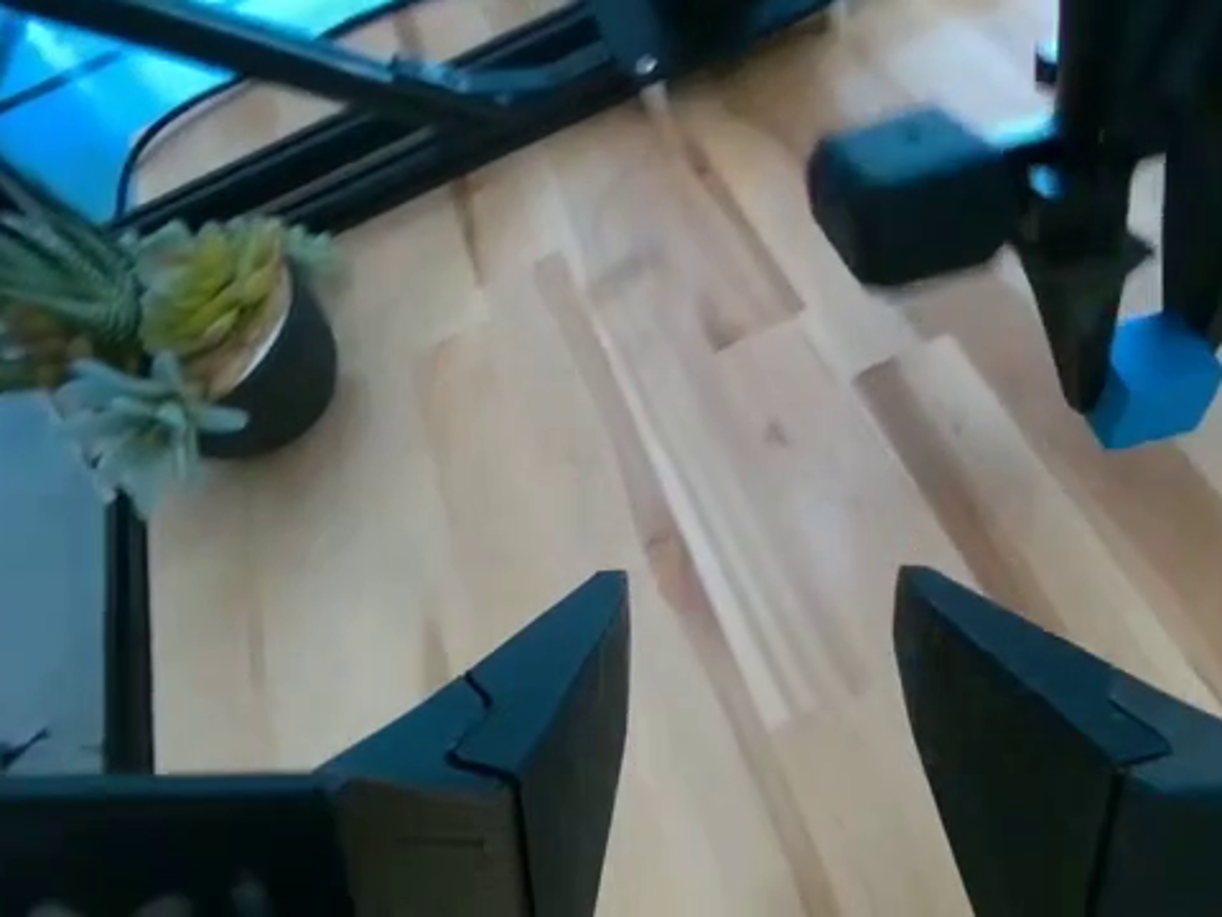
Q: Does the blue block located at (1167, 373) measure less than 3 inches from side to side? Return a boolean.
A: true
